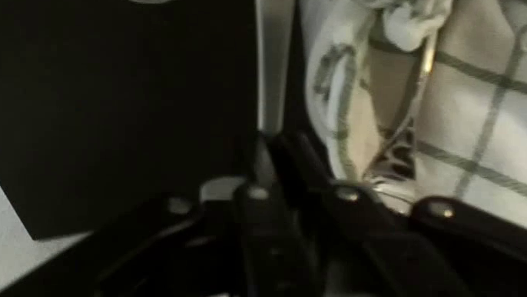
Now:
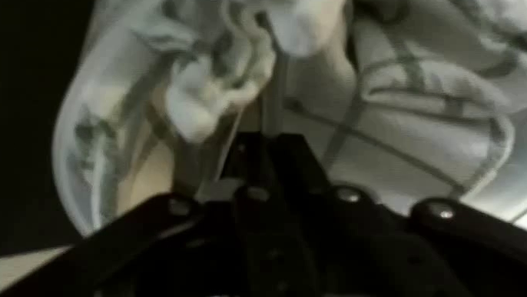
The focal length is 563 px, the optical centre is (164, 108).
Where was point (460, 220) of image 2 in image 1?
on the gripper
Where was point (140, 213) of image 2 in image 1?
on the gripper
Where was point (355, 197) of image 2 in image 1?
on the gripper
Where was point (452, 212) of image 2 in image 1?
on the gripper
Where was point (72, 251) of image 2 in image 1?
on the gripper
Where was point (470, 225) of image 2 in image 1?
on the gripper
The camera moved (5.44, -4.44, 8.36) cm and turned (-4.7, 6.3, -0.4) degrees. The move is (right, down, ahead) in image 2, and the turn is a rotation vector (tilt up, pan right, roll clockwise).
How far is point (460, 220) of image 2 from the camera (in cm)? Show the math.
In image 1: it moves with the camera, so can't triangulate
Depth ~ 11.6 cm
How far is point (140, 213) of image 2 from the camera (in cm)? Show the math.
In image 1: it moves with the camera, so can't triangulate
Depth ~ 11.8 cm
